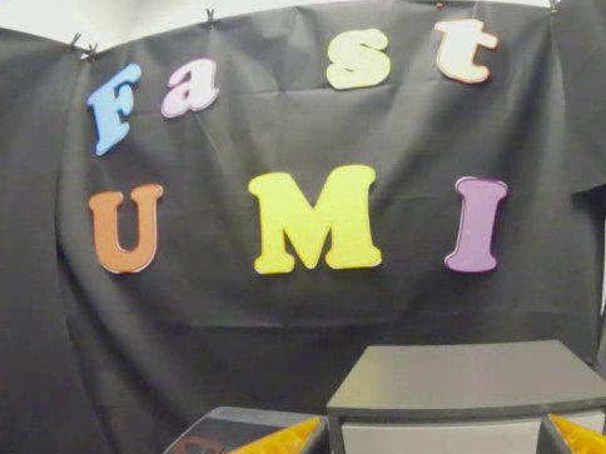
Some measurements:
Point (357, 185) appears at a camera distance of 113.4 centimetres.
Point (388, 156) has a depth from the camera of 111.7 centimetres.
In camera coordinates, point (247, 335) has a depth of 116.8 centimetres.
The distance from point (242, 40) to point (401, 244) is 99.1 centimetres.
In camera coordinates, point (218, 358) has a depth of 118.3 centimetres.
